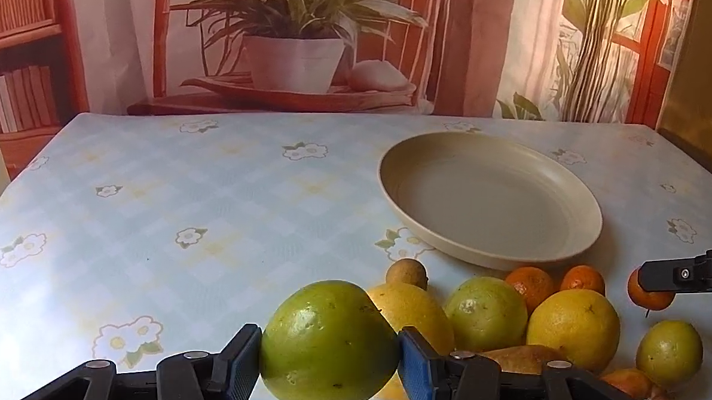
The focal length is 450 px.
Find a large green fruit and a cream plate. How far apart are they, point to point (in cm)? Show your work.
Large green fruit: pixel (330, 345), depth: about 12.5 cm
Cream plate: pixel (492, 206), depth: about 36.6 cm
Difference in the image plane: about 15.1 cm
Depth difference = 36.6 - 12.5 = 24.1 cm
Total distance = sqrt(difference in the image plane^2 + depth difference^2) = sqrt(15.1^2 + 24.1^2) = 28.4 cm
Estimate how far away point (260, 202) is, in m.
0.365
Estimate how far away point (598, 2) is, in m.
0.559
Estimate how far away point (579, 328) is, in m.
0.196
